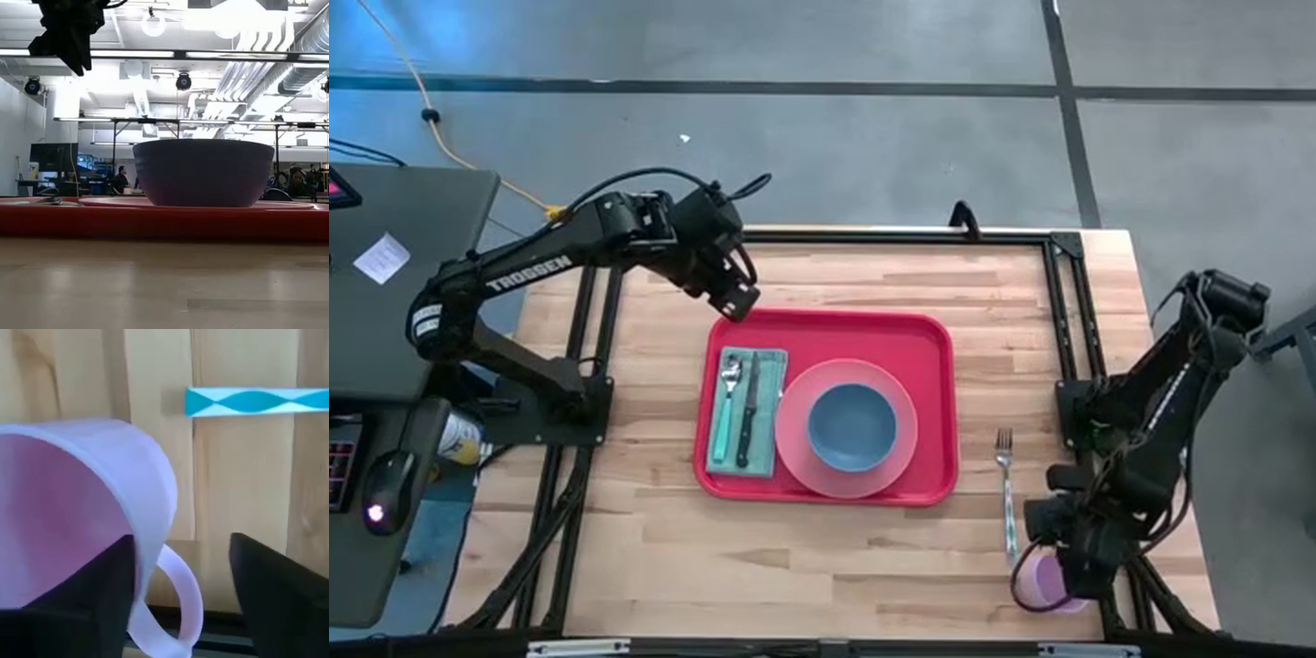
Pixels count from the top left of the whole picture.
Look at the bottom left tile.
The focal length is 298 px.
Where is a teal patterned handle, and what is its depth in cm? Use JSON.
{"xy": [314, 399], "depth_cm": 14.4}
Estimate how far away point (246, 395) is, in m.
0.149
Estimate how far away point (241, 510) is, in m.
0.173
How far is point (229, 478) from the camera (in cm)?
17.0
